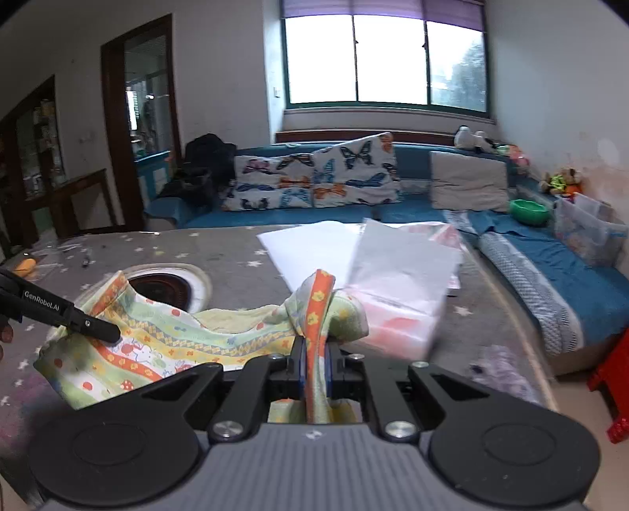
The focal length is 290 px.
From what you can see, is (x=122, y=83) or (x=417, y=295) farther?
(x=122, y=83)

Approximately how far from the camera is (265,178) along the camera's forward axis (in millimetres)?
1920

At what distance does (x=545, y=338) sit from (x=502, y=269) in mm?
416

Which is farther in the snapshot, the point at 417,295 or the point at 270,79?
the point at 270,79

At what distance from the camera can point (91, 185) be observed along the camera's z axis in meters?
2.101

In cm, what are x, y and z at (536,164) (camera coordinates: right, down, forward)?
(169.9, -73.0, 170.9)

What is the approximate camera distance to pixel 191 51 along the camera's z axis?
1766mm

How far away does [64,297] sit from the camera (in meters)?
0.442

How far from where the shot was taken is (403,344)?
263 millimetres

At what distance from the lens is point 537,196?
148.3cm

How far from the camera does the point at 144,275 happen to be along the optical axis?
51.1 centimetres

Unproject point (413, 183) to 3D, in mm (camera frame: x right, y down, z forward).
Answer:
(682, -503, 1922)

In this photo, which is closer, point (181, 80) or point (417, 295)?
point (417, 295)

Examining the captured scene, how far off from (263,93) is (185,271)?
1.883m

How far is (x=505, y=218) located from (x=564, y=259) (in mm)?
523

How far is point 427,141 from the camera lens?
83.65 inches

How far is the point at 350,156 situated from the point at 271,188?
22.06 inches

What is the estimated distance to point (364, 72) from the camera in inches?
94.38

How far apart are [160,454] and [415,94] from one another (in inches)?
119.73

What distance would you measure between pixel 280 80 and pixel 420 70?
4.389 ft

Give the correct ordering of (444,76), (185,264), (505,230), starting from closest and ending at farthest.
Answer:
(185,264)
(505,230)
(444,76)

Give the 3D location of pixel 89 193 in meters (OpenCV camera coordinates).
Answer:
(-2.334, -0.684, 2.359)

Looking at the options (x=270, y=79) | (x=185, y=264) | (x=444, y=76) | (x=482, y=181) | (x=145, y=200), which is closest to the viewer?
(x=185, y=264)
